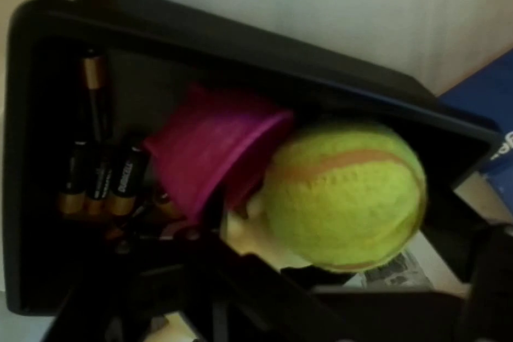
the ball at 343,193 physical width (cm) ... 6.1
